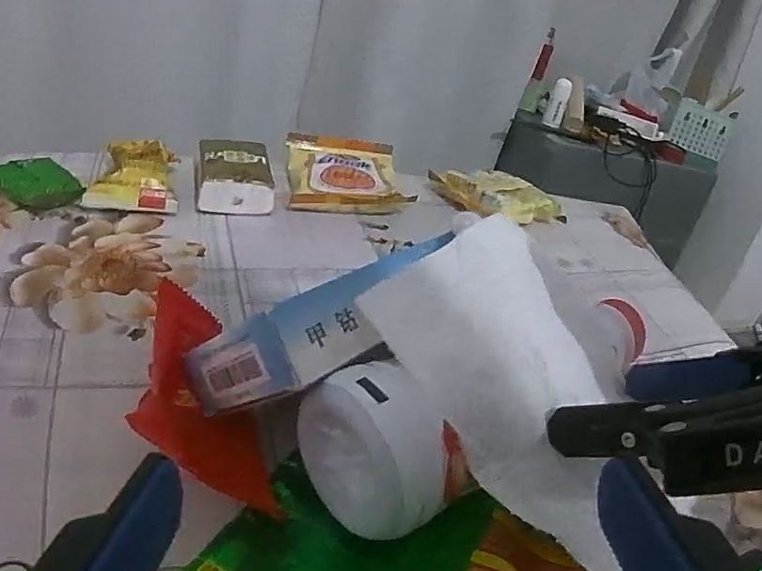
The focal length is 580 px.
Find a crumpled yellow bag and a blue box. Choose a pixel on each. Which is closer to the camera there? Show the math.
Crumpled yellow bag: at (497, 197), depth ≈ 48.0 cm
Blue box: at (280, 352), depth ≈ 20.5 cm
Depths: 20.5 < 48.0
Answer: blue box
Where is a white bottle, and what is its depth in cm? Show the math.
Position in the image: (374, 479)
Opposite edges: (331, 376), (424, 524)
Apparent size = √((424 − 331)² + (524 − 376)²) = 175 px
Physical size ≈ 6.3 cm
Distance from the camera = focal length × physical size ÷ apparent size = 580 × 6.3 ÷ 175 = 20.9 cm
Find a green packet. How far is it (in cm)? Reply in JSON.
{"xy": [31, 180], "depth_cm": 35.8}
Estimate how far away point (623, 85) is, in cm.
133.3
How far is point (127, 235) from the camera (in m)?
0.365
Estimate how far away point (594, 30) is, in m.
1.221
